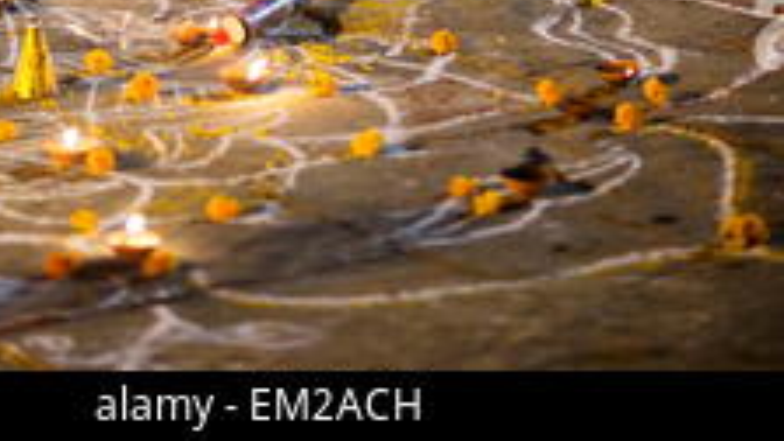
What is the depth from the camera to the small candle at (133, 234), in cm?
724.2
